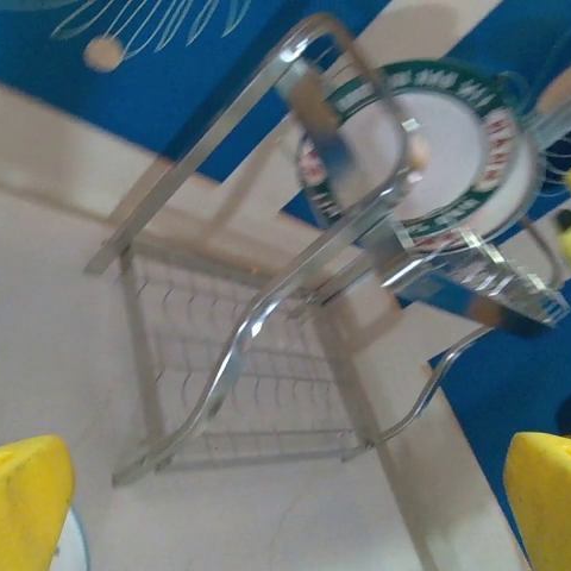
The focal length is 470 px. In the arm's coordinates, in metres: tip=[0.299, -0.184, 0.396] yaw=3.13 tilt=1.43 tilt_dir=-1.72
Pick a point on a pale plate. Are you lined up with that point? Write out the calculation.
Pale plate: at (75, 538)
Spot straight below the gripper: below the picture
Error right in the picture ≈ 0.085 m
Error up in the picture ≈ 0.134 m
Picture right, in the arm's axes = (cos(yaw), sin(yaw)) = (cos(3.13), sin(3.13)) = (-1.000, 0.012)
Picture up, in the arm's axes = (-sin(yaw), cos(yaw)) = (-0.012, -1.000)
Move = error right × picture right + error up × picture up = 0.085 × (-1.000, 0.012) + 0.134 × (-0.012, -1.000) = (-0.087, -0.133) m
New position = tip + move = (0.299, -0.184) + (-0.087, -0.133) = (0.212, -0.317) m
Distance to move = √((-0.087)² + (-0.133)²) = 0.159 m
Lined up (within 0.02 m)? 0.159 ≥ 0.02, so no
